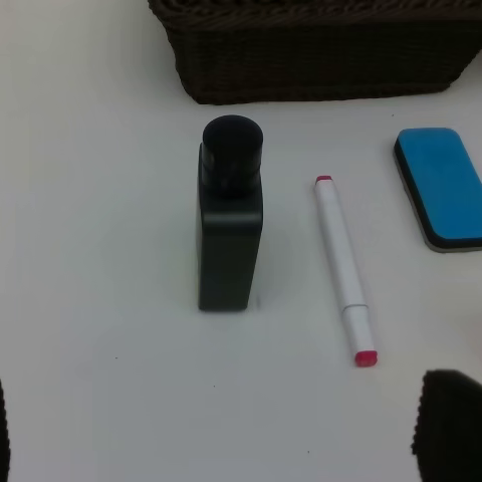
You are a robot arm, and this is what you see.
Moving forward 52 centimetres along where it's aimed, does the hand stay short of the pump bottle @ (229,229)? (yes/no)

no

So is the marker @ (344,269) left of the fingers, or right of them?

right

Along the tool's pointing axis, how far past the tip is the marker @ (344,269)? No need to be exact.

28 centimetres

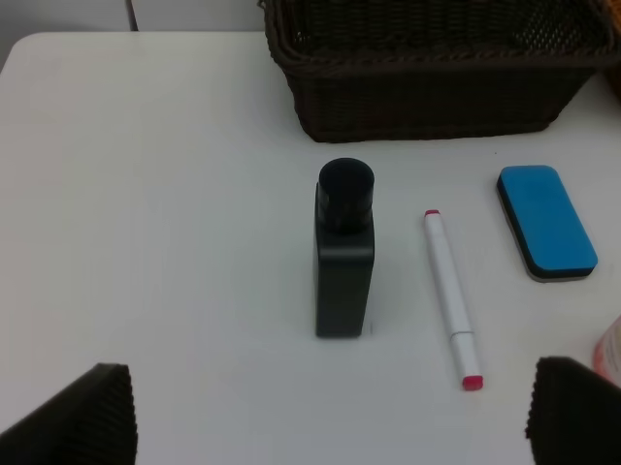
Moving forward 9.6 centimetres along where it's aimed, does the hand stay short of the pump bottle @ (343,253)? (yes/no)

yes

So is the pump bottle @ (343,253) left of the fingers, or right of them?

right

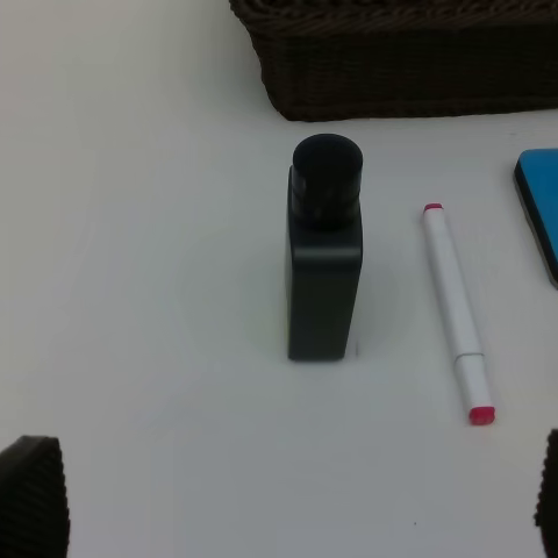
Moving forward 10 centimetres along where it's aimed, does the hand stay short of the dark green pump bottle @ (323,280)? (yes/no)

yes

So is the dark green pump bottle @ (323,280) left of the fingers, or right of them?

right

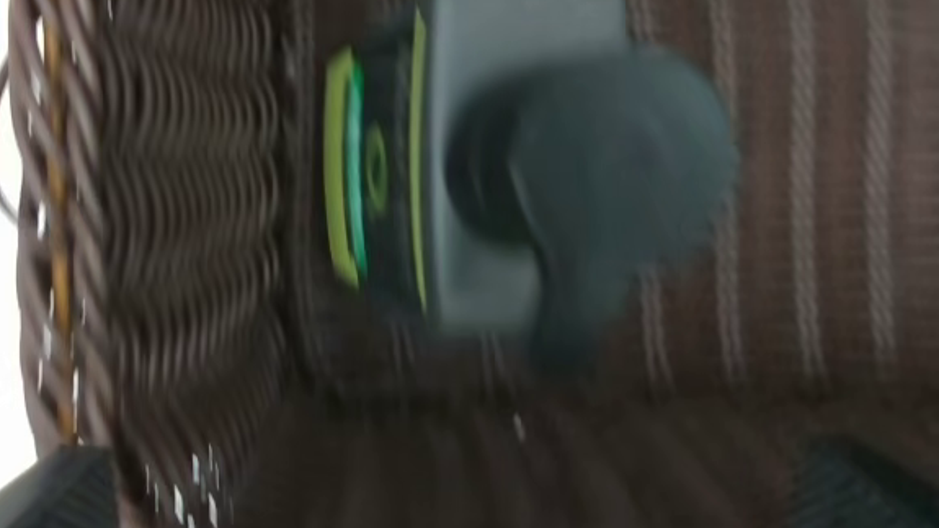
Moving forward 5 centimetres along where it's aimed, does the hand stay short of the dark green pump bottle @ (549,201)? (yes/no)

no

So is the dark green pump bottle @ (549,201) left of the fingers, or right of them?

right

